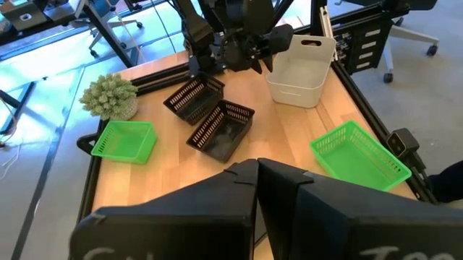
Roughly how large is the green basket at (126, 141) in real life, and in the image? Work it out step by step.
Real size ≈ 15.9 cm
Opposite edges: (98, 137), (154, 144)
Size in pixels = √((154 − 98)² + (144 − 137)²) = 56 px
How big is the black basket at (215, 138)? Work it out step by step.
Real size ≈ 15.6 cm
Opposite edges: (205, 153), (238, 105)
Size in pixels = √((238 − 205)² + (153 − 105)²) = 58 px
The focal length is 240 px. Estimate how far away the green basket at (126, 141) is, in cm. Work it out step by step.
Depth = focal length × real size ÷ size in pixels = 240 × 15.9 ÷ 56 = 68.1 cm
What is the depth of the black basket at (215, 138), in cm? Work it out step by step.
Depth = focal length × real size ÷ size in pixels = 240 × 15.6 ÷ 58 = 64.6 cm
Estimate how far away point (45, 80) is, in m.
2.51
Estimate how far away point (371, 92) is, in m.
1.56
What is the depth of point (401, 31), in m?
1.70
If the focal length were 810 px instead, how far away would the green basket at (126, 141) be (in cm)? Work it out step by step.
Depth = focal length × real size ÷ size in pixels = 810 × 15.9 ÷ 56 = 230.0 cm
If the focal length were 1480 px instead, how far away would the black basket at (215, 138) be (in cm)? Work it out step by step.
Depth = focal length × real size ÷ size in pixels = 1480 × 15.6 ÷ 58 = 398.1 cm
